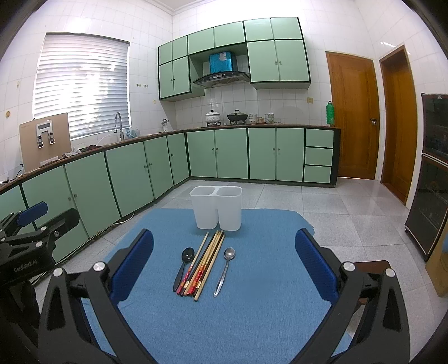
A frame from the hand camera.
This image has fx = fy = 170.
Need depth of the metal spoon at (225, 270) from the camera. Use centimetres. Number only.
36.7
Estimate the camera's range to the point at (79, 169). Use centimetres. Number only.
102.3
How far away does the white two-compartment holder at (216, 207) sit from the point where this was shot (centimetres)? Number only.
50.5
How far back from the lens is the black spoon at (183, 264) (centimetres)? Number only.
38.0
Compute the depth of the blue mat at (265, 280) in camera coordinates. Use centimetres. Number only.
33.0
